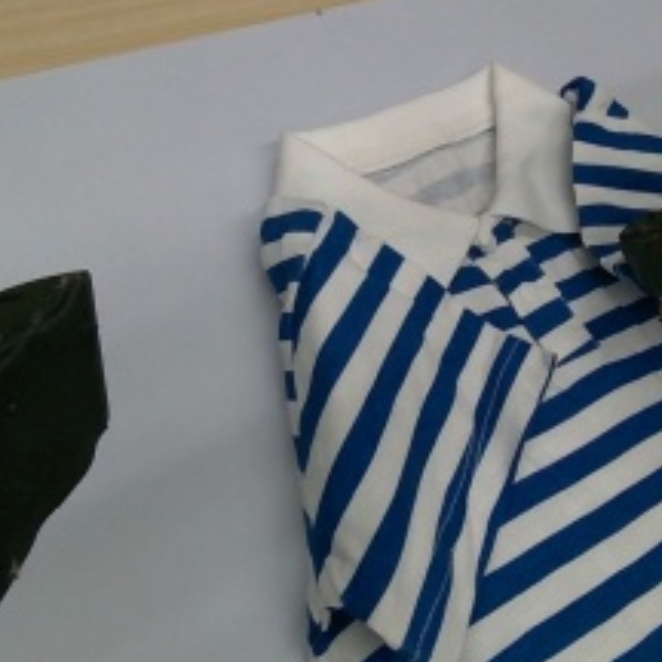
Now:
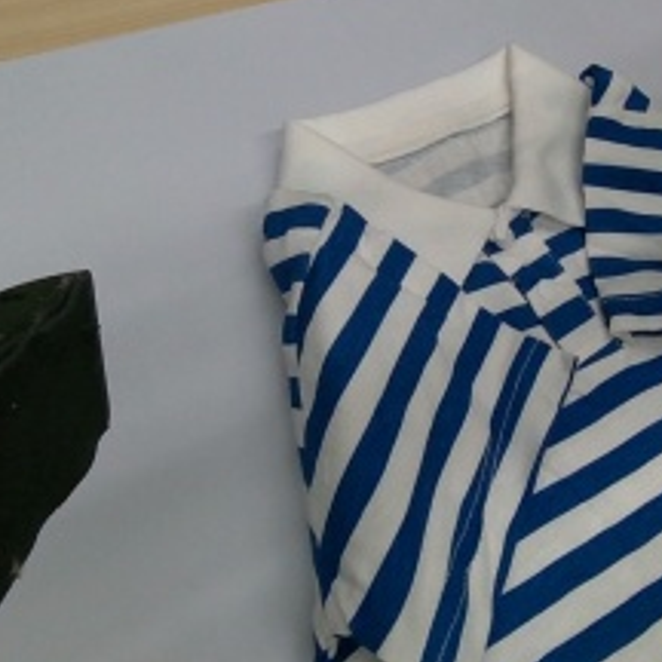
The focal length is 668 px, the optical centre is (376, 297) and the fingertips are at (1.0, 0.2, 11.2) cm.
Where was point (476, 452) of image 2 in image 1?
[460, 442]
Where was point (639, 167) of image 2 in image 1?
[623, 167]
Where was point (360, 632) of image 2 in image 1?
[351, 604]
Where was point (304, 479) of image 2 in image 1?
[299, 466]
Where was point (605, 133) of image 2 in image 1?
[590, 136]
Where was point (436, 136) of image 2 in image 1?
[423, 148]
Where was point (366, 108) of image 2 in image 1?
[358, 122]
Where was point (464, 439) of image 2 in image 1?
[449, 430]
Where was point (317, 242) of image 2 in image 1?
[311, 246]
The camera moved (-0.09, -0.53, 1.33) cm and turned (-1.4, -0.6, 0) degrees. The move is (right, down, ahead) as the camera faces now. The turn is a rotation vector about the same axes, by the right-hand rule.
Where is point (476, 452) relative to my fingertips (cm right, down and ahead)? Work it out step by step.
In image 1: (460, 442)
Lens distortion: small
Without the rotation = (460, 442) rotated by (1.4, 0.6, 0) degrees = (467, 425)
Shift in y = 425 - 452 = -27 px
Pixels from centre = 425 - 297 = 128 px
Depth = (focal length × move down - pixels from centre × move ahead) / shift = (668 × (-0.53) - 128 × 1.33) / (-27) = (-354.04 - 170.24) / (-27) = -524.28 / (-27) = 19.4 cm
Right of the camera = (x - centre x) × depth / focal length = (476 - 376) × 19.4 / 668 = 2.9 cm
Down from the camera = (y - centre y) × depth / focal length = (452 - 297) × 19.4 / 668 = 4.5 cm
Offset = (right, down, depth) - fingertips = (2.9, 4.5, 19.4) - (1.0, 0.2, 11.2) = (1.9, 4.3, 8.2) cm
Between the fingers? no
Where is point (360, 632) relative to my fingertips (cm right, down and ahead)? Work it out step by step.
In image 1: (351, 604)
Lens distortion: small
Without the rotation = (351, 604) rotated by (1.4, 0.6, 0) degrees = (358, 584)
Shift in y = 584 - 632 = -48 px
Pixels from centre = 584 - 297 = 287 px
Depth = (focal length × move down - pixels from centre × move ahead) / shift = (668 × (-0.53) - 287 × 1.33) / (-48) = (-354.04 - 381.71) / (-48) = -735.75 / (-48) = 15.3 cm
Right of the camera = (x - centre x) × depth / focal length = (360 - 376) × 15.3 / 668 = -0.4 cm
Down from the camera = (y - centre y) × depth / focal length = (632 - 297) × 15.3 / 668 = 7.7 cm
Offset = (right, down, depth) - fingertips = (-0.4, 7.7, 15.3) - (1.0, 0.2, 11.2) = (-1.4, 7.5, 4.1) cm
Between the fingers? no
